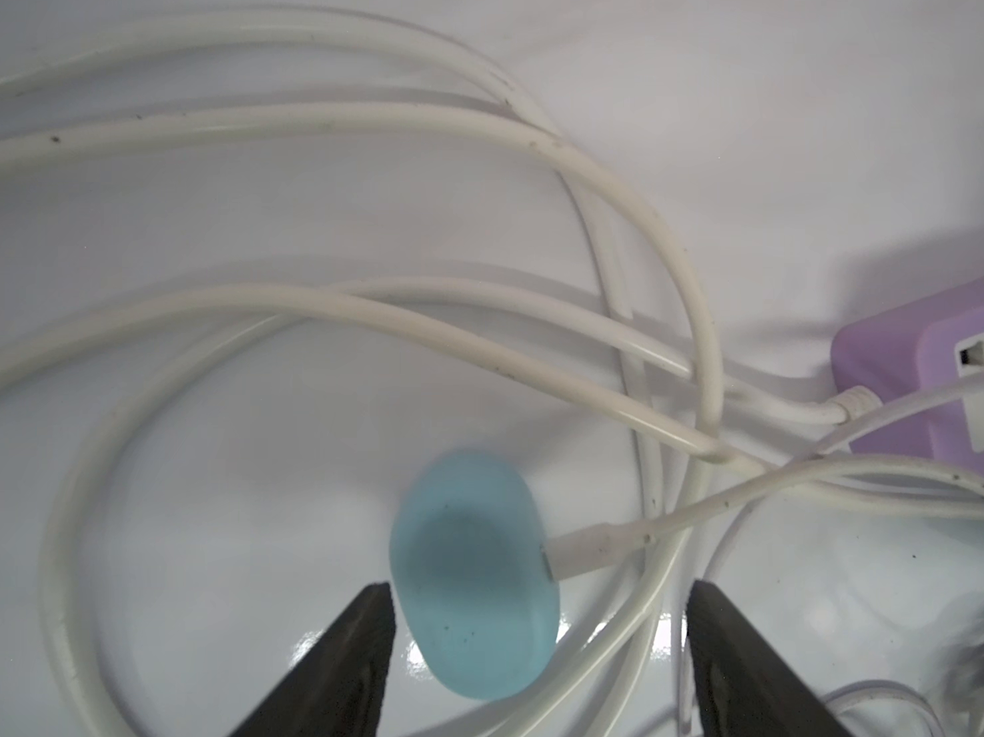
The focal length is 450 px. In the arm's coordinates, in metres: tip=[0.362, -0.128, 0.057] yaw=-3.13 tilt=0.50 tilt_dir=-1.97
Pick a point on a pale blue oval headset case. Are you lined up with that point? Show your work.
Pale blue oval headset case: pixel (477, 576)
Going straight down, the gripper lands at: (527, 570)
Offset right in the image ≈ -0.012 m
Offset up in the image ≈ 0.000 m
Image right, in the arm's axes = (cos(yaw), sin(yaw)) = (cos(-3.13), sin(-3.13)) = (-1.000, -0.012)
Image up, in the arm's axes = (-sin(yaw), cos(yaw)) = (0.012, -1.000)
Move = offset right × image right + offset up × image up = -0.012 × (-1.000, -0.012) + 0.000 × (0.012, -1.000) = (0.012, 0.000) m
Goal = tip + move = (0.362, -0.128) + (0.012, 0.000) = (0.374, -0.128) m
Distance to move = √(0.012² + 0.000²) = 0.012 m
Lined up (within 0.02 m)? 0.012 < 0.02, so yes
